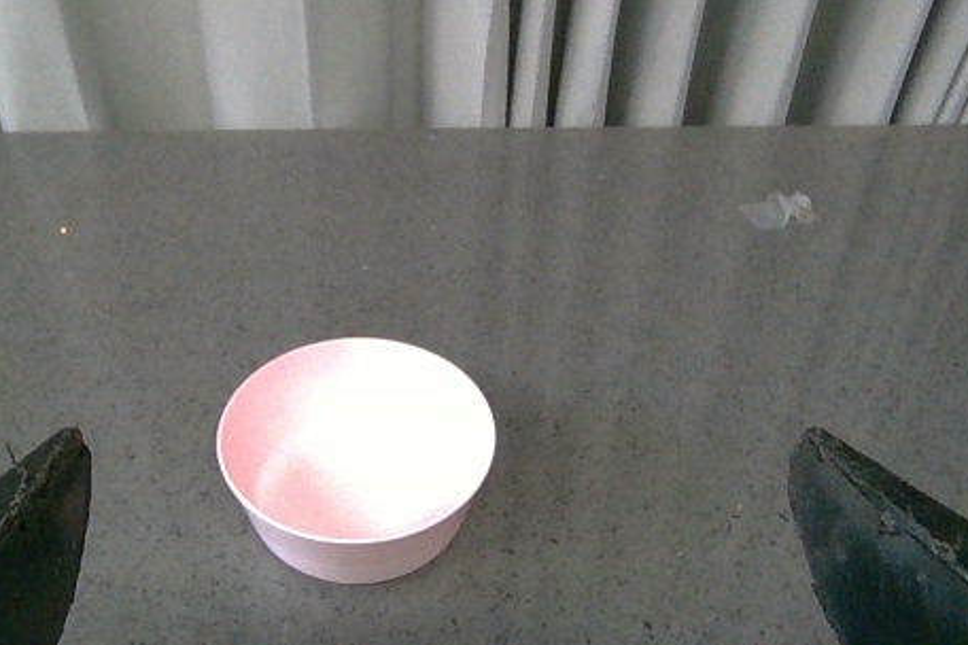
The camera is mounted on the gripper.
Operator: Along the gripper's forward direction, how far do the fingertips have left to the bowl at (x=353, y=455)? Give it in cm. Leave out the unit.
Robot: 23.3
Operator: How should the TCP move vertically in its camera image, up or down, to point straight at the bowl?
Robot: down
Operator: In which direction and by how much should the end effector translate sideways to align with the bowl? Give it in cm. Leave out the unit. Count left as positive.
Robot: 1.7
